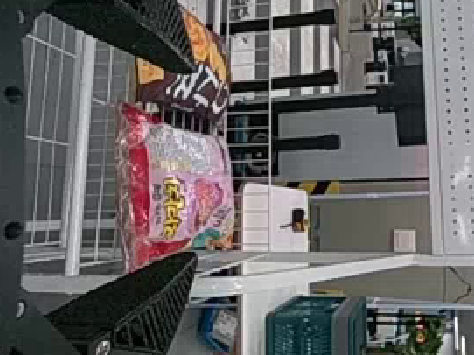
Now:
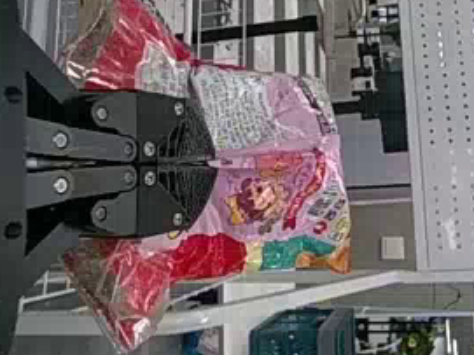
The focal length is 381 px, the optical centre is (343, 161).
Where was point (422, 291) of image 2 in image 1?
[433, 283]
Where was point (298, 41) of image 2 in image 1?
[313, 34]
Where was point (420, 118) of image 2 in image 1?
[438, 109]
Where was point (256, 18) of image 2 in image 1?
[273, 11]
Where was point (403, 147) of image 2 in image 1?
[418, 140]
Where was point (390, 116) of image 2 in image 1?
[406, 109]
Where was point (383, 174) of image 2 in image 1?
[397, 167]
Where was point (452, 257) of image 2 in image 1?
[466, 243]
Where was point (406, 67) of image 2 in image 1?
[426, 60]
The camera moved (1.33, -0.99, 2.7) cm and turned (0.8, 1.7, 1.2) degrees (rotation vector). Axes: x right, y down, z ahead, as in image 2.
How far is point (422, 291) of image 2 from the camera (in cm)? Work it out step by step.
Same point in image 1: (433, 283)
Lens distortion: small
With the camera's turn undone = (433, 283) rotated by (-0.8, -1.7, -1.2) degrees = (424, 286)
Shift in y = 286 - 291 = -5 px, too small to triangulate
Estimated depth ≈ 203.0 cm
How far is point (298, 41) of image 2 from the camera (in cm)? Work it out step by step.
Same point in image 1: (313, 34)
Lens distortion: small
With the camera's turn undone = (313, 34) rotated by (-0.8, -1.7, -1.2) degrees = (299, 40)
Shift in x = 299 - 298 = 1 px, too small to triangulate
Estimated depth ≈ 490.7 cm
